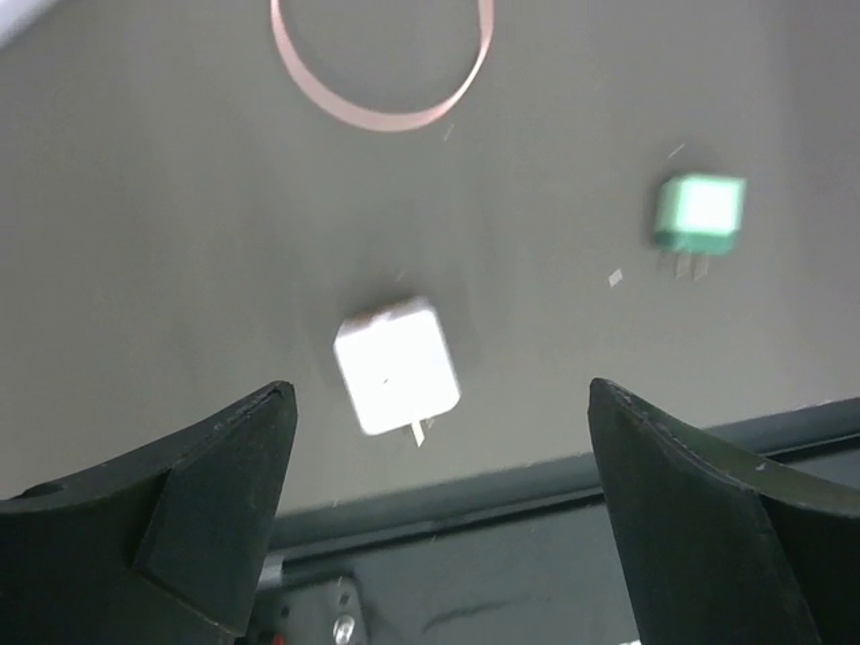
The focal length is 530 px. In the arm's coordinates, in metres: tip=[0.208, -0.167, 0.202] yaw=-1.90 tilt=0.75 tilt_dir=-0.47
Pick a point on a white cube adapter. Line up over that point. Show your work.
White cube adapter: at (390, 350)
Where the gripper would land: (410, 326)
Error right in the picture ≈ -0.012 m
Error up in the picture ≈ -0.012 m
Picture right, in the arm's axes = (cos(yaw), sin(yaw)) = (cos(-1.90), sin(-1.90)) = (-0.323, -0.946)
Picture up, in the arm's axes = (-sin(yaw), cos(yaw)) = (0.946, -0.323)
Move = error right × picture right + error up × picture up = -0.012 × (-0.323, -0.946) + (-0.012) × (0.946, -0.323) = (-0.007, 0.015) m
Goal = tip + move = (0.208, -0.167) + (-0.007, 0.015) = (0.201, -0.152) m
Length of the move = √((-0.007)² + 0.015²) = 0.017 m
Lined up before the move (within 0.02 m)? 0.017 < 0.02, so yes
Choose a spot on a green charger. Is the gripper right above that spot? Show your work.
Green charger: at (700, 208)
Where the gripper would land: (410, 326)
Error right in the picture ≈ 0.179 m
Error up in the picture ≈ 0.066 m
Picture right, in the arm's axes = (cos(yaw), sin(yaw)) = (cos(-1.90), sin(-1.90)) = (-0.323, -0.946)
Picture up, in the arm's axes = (-sin(yaw), cos(yaw)) = (0.946, -0.323)
Move = error right × picture right + error up × picture up = 0.179 × (-0.323, -0.946) + 0.066 × (0.946, -0.323) = (0.005, -0.191) m
Goal = tip + move = (0.208, -0.167) + (0.005, -0.191) = (0.213, -0.358) m
Length of the move = √(0.005² + (-0.191)²) = 0.191 m
Lined up (within 0.02 m)? 0.191 ≥ 0.02, so no
